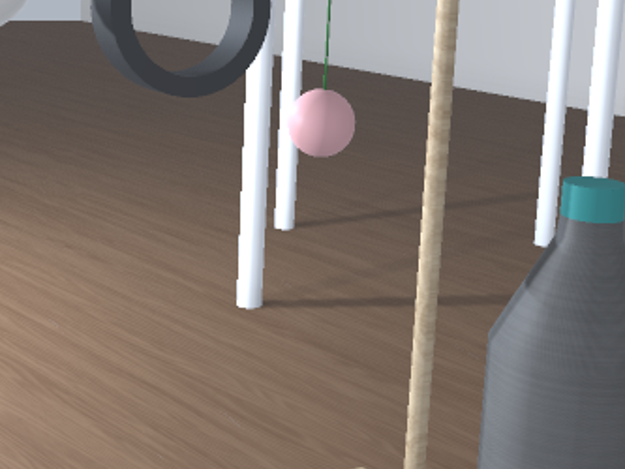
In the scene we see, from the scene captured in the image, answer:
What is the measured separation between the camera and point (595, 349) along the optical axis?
52.2 centimetres

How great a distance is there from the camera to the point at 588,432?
1.726 ft

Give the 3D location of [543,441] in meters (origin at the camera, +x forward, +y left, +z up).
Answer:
(0.533, -0.104, -0.093)

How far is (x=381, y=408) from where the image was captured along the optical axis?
108.7cm

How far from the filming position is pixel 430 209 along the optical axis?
807 mm

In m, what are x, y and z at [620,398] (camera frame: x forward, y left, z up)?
(0.523, -0.137, -0.073)

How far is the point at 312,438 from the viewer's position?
40.07 inches

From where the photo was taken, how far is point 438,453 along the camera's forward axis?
39.24 inches

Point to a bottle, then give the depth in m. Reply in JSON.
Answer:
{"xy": [571, 424], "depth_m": 0.527}

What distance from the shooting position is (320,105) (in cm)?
72.7

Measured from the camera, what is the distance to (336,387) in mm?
1133
